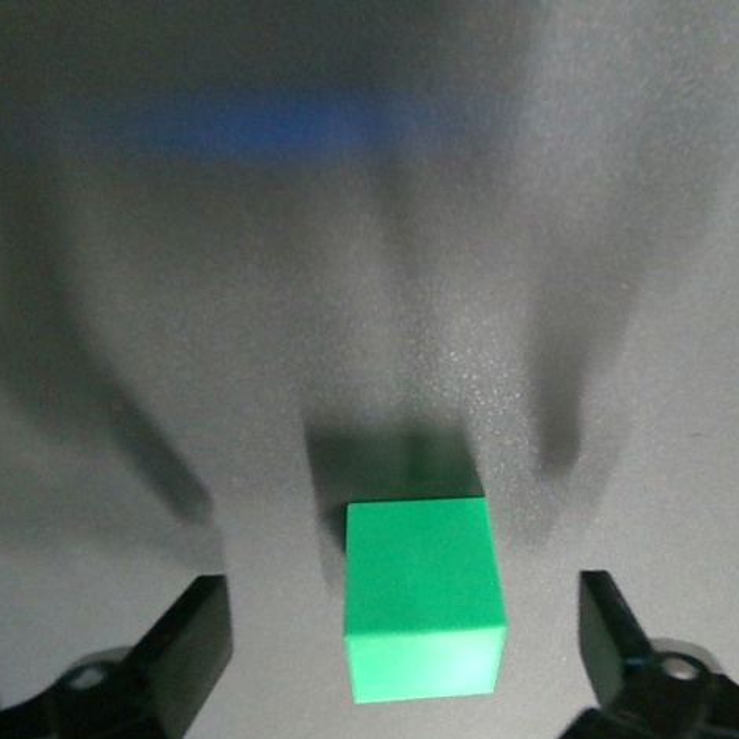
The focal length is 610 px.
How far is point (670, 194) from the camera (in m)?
0.098
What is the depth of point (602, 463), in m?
0.143
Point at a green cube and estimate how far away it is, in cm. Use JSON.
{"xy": [425, 596], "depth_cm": 13.3}
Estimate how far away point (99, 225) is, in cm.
9.4
